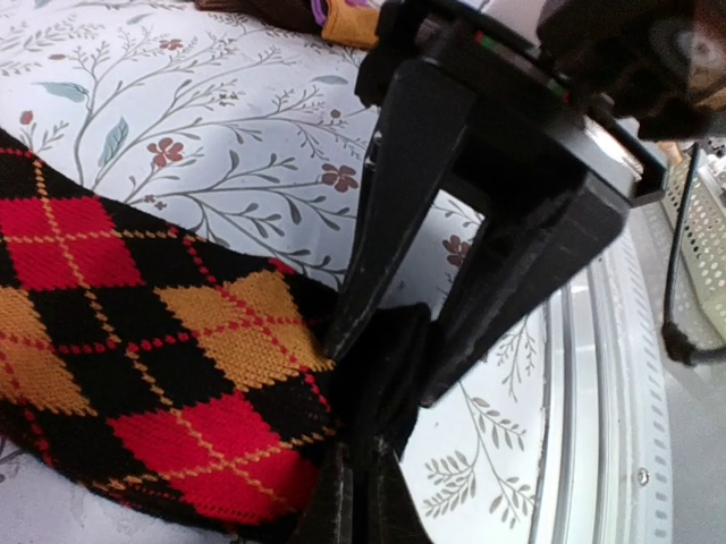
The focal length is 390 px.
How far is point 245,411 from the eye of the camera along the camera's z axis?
0.087m

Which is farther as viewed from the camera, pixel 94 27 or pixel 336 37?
pixel 336 37

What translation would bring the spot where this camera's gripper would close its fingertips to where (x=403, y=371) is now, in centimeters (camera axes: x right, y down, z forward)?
(1.2, -2.3, 1.1)

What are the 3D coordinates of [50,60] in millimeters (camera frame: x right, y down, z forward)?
(-149, -100, 127)

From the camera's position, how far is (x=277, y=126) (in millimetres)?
165

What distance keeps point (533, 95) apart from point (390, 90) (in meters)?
0.036

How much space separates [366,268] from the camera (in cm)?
9.7

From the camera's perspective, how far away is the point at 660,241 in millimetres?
356

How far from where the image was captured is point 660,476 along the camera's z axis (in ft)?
0.505

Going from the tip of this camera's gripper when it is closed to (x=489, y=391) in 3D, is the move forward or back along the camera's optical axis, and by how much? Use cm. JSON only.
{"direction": "forward", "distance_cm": 4.4}

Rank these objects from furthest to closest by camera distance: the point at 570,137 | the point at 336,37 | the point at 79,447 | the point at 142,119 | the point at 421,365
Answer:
the point at 336,37 > the point at 142,119 > the point at 421,365 > the point at 570,137 > the point at 79,447

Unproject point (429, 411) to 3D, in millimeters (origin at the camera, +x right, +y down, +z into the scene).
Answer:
(23, 49, 122)

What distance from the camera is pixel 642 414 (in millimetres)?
173

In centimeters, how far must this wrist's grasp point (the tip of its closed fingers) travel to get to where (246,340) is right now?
4.4

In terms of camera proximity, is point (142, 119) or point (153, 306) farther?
point (142, 119)

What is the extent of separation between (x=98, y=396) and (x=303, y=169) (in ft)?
0.383

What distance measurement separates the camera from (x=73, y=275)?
83 mm

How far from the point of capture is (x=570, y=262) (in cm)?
9.0

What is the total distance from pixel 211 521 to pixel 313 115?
17.4 centimetres

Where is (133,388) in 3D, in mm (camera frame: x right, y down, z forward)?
(-53, 29, 77)

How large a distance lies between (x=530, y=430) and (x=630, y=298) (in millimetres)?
166

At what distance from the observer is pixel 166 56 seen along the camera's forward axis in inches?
6.34

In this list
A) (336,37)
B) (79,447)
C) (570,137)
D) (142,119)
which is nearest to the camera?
(79,447)

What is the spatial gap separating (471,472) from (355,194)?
0.118 m

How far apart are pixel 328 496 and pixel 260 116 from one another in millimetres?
155

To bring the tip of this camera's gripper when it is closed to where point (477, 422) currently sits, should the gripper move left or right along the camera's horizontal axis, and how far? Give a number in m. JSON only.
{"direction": "right", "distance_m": 0.042}

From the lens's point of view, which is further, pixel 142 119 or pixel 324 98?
pixel 324 98
